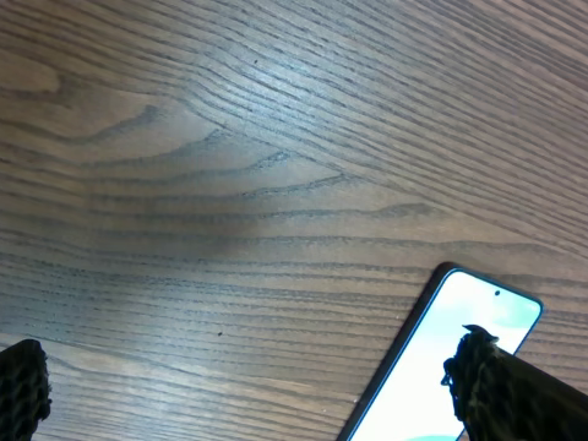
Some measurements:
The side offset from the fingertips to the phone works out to 101 millimetres right.
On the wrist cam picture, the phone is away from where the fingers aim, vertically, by 139 millimetres down.
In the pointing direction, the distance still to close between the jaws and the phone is 95 millimetres.
